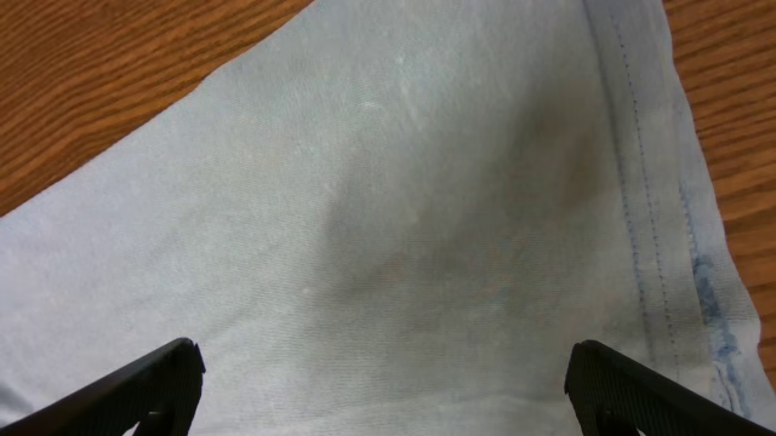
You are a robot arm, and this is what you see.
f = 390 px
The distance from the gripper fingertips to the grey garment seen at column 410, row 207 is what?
~6.4 cm
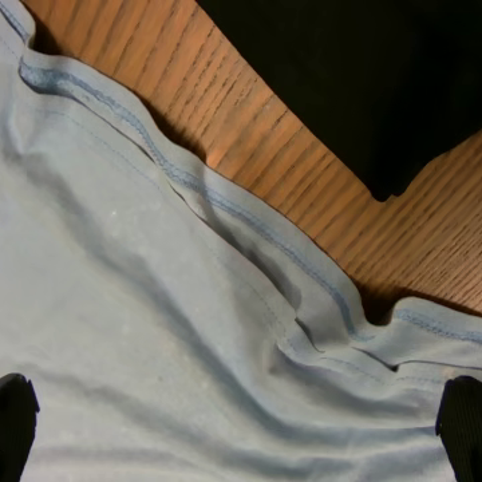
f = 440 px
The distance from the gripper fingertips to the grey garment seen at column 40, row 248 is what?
~18.4 cm
